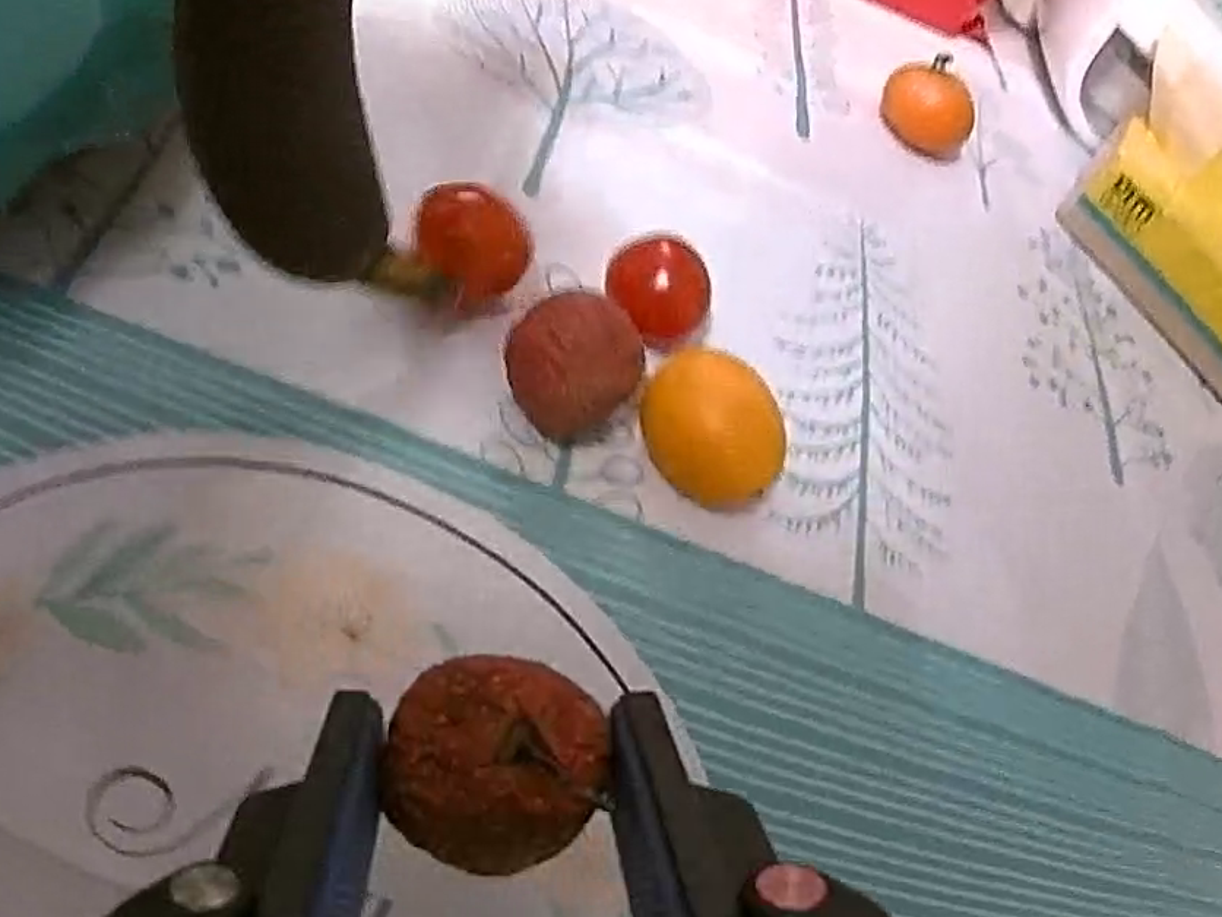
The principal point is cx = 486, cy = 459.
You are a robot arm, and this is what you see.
**Express the location of the yellow-orange citrus relative to the camera as a 3D vector in centimeters, with the axes being x forward, y right, z down.**
19.0, 4.8, -1.3

**where is the yellow tissue pack relative to the camera? answer as x, y, z in centimeters, using x forward, y right, z down.**
28.4, 30.6, -9.2

